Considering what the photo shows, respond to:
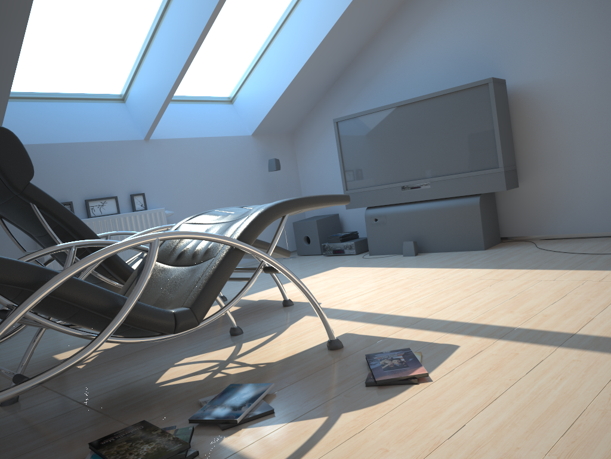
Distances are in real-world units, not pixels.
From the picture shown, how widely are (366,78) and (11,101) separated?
11.5 ft

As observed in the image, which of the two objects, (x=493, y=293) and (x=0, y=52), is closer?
(x=493, y=293)

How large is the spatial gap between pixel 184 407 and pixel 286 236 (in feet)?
15.1

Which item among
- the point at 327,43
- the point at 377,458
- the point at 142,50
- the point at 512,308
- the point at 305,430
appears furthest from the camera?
the point at 327,43

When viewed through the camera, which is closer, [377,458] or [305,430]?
[377,458]

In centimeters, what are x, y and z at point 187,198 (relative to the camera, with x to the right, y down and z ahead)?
(-125, -33, 561)

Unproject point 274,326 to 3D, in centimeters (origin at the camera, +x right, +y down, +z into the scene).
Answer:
(-18, 56, 305)

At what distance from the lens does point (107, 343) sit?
3.25 m

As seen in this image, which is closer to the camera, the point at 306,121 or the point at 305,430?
the point at 305,430

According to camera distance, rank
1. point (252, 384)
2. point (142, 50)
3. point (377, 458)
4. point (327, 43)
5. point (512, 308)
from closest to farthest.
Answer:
point (377, 458), point (252, 384), point (512, 308), point (142, 50), point (327, 43)

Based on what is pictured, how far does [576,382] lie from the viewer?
169 centimetres

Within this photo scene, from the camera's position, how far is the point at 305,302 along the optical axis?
358 centimetres

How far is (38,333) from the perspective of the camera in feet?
8.08

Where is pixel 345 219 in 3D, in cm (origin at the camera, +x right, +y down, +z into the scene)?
(48, -12, 633)

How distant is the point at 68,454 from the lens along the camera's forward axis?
174 cm

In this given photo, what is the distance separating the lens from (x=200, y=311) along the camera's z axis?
200cm

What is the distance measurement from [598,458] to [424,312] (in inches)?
62.8

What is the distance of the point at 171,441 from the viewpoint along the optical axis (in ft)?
5.17

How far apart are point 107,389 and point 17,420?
36cm

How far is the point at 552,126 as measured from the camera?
4.51 m

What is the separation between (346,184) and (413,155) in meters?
0.83

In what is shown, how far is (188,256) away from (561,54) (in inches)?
145

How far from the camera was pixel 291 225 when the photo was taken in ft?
21.8
